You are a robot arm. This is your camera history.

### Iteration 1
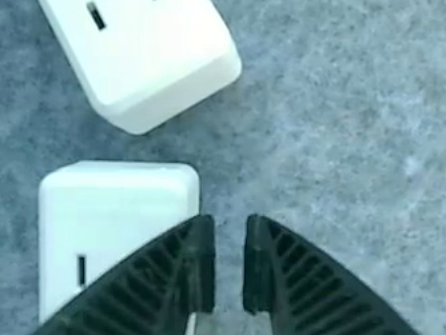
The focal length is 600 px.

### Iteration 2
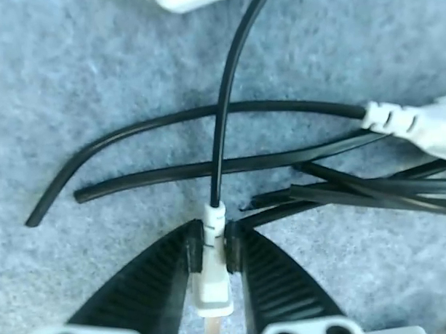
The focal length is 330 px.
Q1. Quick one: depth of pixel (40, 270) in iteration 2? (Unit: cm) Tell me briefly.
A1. Approximately 14.7cm.

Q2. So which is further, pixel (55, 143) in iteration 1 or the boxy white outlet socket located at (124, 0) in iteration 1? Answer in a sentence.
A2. It's pixel (55, 143) in iteration 1.

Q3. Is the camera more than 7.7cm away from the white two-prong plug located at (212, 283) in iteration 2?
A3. yes

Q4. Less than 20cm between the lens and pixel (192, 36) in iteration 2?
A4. yes

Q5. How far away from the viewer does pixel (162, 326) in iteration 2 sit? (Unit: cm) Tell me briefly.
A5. Roughly 8.5cm from the viewpoint.

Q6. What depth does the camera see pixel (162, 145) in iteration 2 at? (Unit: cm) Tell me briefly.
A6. About 12.9cm.

